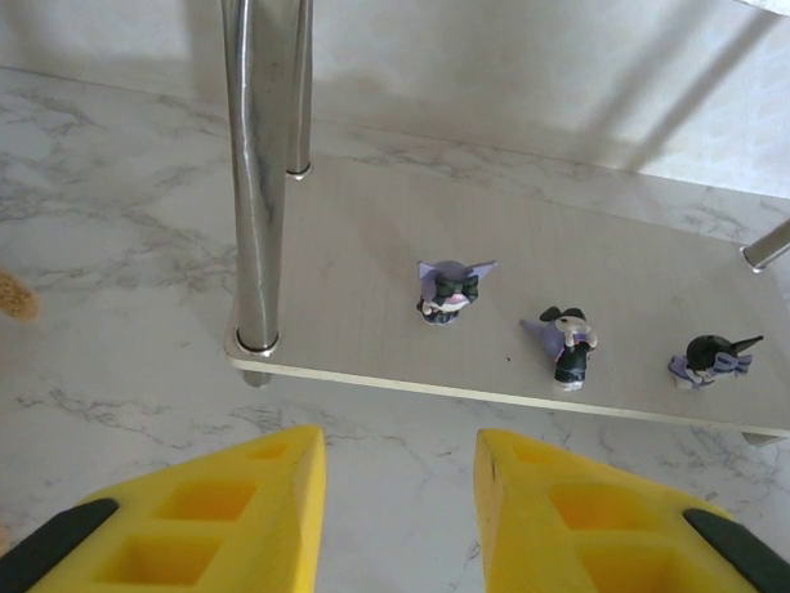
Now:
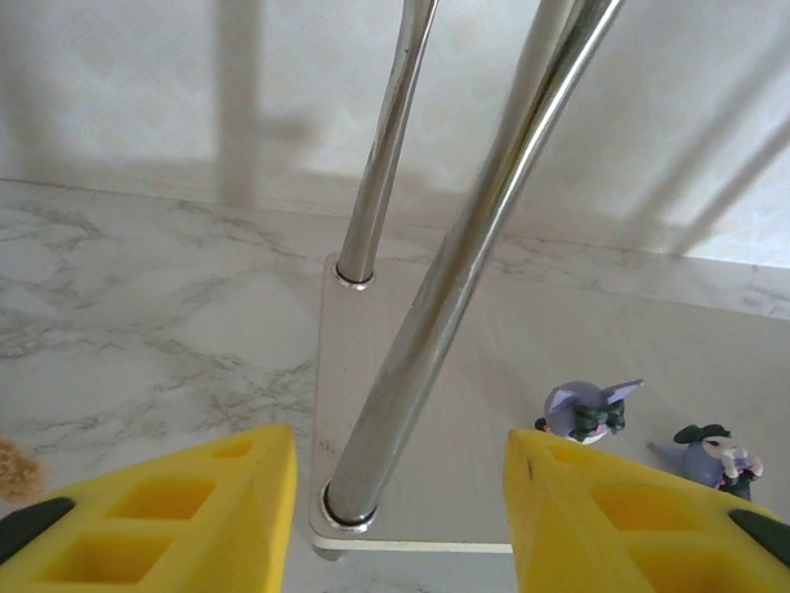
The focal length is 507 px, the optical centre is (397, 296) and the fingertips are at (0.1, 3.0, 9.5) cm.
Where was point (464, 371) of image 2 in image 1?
[372, 252]
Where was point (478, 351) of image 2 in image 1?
[389, 237]
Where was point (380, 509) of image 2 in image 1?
[280, 342]
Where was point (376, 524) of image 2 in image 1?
[277, 352]
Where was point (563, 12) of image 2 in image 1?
out of view
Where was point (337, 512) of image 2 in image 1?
[246, 343]
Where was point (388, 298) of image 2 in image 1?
[321, 188]
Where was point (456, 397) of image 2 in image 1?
[361, 271]
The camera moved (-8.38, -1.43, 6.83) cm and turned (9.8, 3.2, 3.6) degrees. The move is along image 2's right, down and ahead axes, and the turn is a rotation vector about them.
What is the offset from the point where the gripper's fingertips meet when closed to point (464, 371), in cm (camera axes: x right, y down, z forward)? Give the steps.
In image 1: (372, 252)
Lens distortion: small
Corrected for the turn = (372, 252) rotated by (-9.8, -3.2, -3.6) degrees = (343, 341)
Parallax in x = 343 - 464 = -121 px
Pixels from centre = 343 - 397 = -54 px
Depth = (focal length × move right - pixels from centre × move ahead) / parallax = (507 × (-8.38) - (-54) × 6.83) / (-121) = (-4248.66 - (-368.82)) / (-121) = -3879.84 / (-121) = 32.1 cm
Right of the camera = (x - centre x) × depth / focal length = (464 - 397) × 32.1 / 507 = 4.2 cm
Down from the camera = (y - centre y) × depth / focal length = (371 - 296) × 32.1 / 507 = 4.7 cm
From the fingertips = (right, down, depth) - fingertips = (4.2, 4.7, 32.1) - (0.1, 3.0, 9.5) = (4.1, 1.7, 22.6) cm
Between the fingers? no
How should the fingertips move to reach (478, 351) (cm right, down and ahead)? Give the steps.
In image 1: (389, 237)
Lens distortion: small
Corrected for the turn = (389, 237) rotated by (-9.8, -3.2, -3.6) degrees = (360, 325)
Parallax in x = 360 - 478 = -118 px
Pixels from centre = 360 - 397 = -37 px
Depth = (focal length × move right - pixels from centre × move ahead) / parallax = (507 × (-8.38) - (-37) × 6.83) / (-118) = (-4248.66 - (-252.71)) / (-118) = -3995.95 / (-118) = 33.9 cm
Right of the camera = (x - centre x) × depth / focal length = (478 - 397) × 33.9 / 507 = 5.4 cm
Down from the camera = (y - centre y) × depth / focal length = (351 - 296) × 33.9 / 507 = 3.7 cm
From the fingertips = (right, down, depth) - fingertips = (5.4, 3.7, 33.9) - (0.1, 3.0, 9.5) = (5.3, 0.7, 24.4) cm
Between the fingers? no
